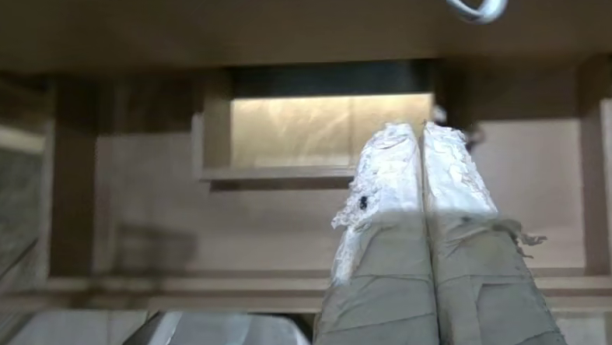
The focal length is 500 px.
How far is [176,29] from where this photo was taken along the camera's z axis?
61.8cm

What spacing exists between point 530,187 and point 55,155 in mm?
838

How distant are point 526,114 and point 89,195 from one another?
83.5cm

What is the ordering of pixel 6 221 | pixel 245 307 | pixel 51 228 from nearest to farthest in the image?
pixel 245 307, pixel 51 228, pixel 6 221

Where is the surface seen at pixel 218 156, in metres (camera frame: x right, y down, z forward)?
(-0.154, -0.028, 0.935)

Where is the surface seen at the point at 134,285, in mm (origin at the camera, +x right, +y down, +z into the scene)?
(-278, 186, 869)

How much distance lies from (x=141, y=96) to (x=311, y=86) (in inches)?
13.02

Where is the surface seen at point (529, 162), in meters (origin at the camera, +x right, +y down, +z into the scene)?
(0.402, -0.018, 0.865)

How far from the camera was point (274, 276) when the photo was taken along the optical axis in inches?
35.40

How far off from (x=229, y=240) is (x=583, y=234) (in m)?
0.64

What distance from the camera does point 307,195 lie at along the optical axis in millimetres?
947

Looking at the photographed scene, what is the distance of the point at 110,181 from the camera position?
103.2 centimetres

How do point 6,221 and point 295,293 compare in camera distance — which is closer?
point 295,293

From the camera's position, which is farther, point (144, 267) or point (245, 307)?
point (144, 267)

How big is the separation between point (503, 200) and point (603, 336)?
0.47 m

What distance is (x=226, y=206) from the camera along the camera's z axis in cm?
97.7

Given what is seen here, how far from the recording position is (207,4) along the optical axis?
21.36 inches

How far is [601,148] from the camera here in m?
0.75

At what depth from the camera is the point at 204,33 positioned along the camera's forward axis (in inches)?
24.92

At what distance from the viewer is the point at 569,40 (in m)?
0.61

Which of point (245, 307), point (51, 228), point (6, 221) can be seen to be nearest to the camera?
point (245, 307)

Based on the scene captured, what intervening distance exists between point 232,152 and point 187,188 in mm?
109

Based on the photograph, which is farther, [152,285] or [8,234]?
[8,234]
